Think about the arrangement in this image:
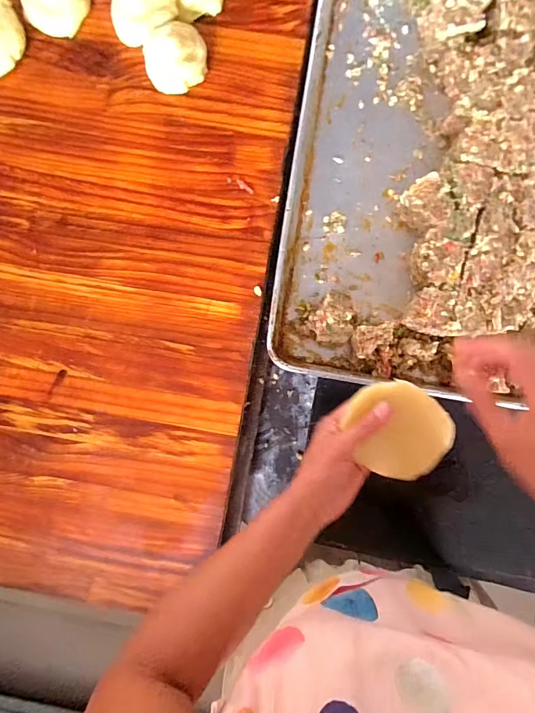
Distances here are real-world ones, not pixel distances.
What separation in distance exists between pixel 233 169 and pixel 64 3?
283 millimetres

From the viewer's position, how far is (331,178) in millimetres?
534

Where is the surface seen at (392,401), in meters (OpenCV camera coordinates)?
(0.116, 0.042, 0.357)

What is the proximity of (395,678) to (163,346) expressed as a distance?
0.41 metres

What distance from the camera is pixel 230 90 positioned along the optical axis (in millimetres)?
503

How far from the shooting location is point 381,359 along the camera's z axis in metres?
0.50

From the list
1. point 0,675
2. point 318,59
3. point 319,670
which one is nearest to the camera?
point 319,670

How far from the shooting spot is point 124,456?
0.52 metres

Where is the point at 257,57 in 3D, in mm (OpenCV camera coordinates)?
(-12, -374, 500)

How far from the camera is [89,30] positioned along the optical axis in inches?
20.44

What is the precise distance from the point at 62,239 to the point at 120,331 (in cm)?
14.1

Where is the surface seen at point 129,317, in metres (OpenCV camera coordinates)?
(-0.179, -0.050, 0.517)

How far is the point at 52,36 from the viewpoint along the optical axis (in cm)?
52.3

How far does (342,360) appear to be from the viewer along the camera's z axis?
1.725 ft

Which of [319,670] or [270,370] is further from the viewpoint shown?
[270,370]

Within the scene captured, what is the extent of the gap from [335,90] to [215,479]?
21.29 inches

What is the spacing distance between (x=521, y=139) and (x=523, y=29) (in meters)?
0.13

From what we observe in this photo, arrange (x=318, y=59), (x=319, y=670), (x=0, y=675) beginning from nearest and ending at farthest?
(x=319, y=670), (x=318, y=59), (x=0, y=675)

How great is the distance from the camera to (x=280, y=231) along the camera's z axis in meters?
0.50

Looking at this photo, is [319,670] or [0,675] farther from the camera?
[0,675]

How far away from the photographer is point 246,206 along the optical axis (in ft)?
1.66

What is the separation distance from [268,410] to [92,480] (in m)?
0.25

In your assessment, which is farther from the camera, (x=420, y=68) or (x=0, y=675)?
(x=0, y=675)
